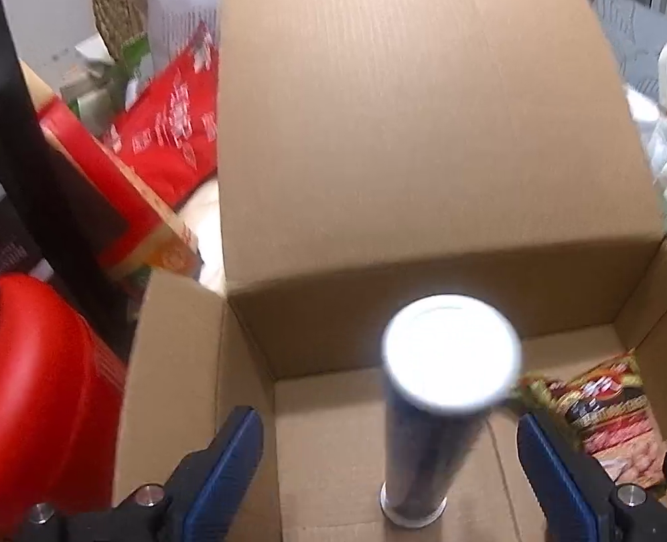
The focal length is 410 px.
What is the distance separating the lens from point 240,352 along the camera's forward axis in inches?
7.34

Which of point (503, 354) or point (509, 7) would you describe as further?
point (509, 7)

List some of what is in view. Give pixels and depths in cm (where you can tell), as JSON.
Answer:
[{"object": "white lid", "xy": [451, 353], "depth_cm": 7.8}, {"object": "open cardboard box", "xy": [427, 116], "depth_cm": 18.2}, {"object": "red round container", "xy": [19, 397]}]

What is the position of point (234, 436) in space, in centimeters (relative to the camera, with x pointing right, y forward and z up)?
(-2.6, 9.8, -4.2)

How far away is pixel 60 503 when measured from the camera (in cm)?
10.0

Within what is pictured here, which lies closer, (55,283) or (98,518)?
(98,518)

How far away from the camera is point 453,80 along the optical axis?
183 millimetres

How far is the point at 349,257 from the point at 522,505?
15.5cm

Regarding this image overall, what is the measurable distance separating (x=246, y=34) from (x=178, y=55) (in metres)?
0.16

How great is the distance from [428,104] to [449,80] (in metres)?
0.02

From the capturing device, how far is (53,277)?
17.2cm

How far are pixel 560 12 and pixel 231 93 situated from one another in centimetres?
19.6

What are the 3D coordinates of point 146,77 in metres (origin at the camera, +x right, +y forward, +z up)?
(-0.191, 0.348, 0.193)

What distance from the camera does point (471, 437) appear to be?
8.3 centimetres

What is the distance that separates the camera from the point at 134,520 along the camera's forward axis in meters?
0.07

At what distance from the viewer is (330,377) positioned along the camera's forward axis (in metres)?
0.24

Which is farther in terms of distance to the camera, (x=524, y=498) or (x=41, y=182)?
(x=524, y=498)

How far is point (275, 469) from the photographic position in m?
0.20
